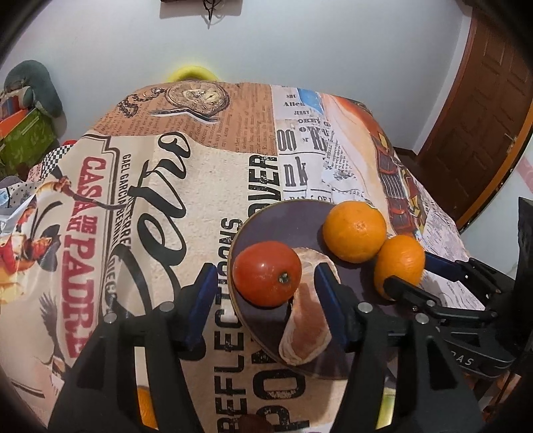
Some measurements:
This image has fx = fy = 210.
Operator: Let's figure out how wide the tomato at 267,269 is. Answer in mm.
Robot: It's about 46 millimetres across.
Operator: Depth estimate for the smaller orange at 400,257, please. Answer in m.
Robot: The depth is 0.146 metres.
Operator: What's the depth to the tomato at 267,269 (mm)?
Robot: Depth: 126 millimetres.
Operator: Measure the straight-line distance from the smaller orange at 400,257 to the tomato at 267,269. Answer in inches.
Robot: My estimate is 4.6 inches.
